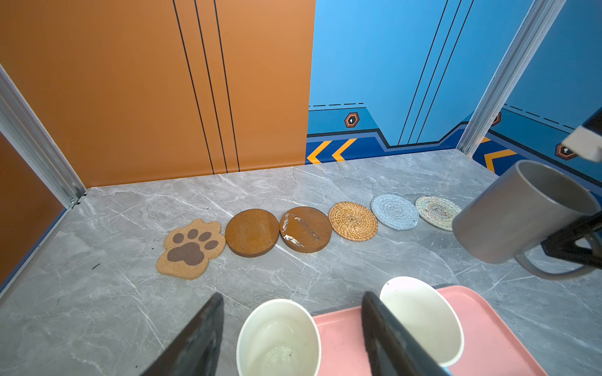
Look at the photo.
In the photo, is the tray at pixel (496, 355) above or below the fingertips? Below.
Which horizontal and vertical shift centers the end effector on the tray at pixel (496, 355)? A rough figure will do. Right by 28 cm, then down by 24 cm.
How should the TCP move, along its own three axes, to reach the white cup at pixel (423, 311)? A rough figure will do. Right by 16 cm, then down by 16 cm, then forward by 11 cm.
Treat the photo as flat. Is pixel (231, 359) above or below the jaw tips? Below.
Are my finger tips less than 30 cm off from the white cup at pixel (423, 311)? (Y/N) Y.
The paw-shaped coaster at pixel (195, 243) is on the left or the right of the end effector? Left.
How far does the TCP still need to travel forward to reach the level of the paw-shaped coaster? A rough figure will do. About 26 cm.
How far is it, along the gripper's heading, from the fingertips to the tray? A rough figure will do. About 10 cm.
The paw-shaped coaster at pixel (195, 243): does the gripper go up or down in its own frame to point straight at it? Down.
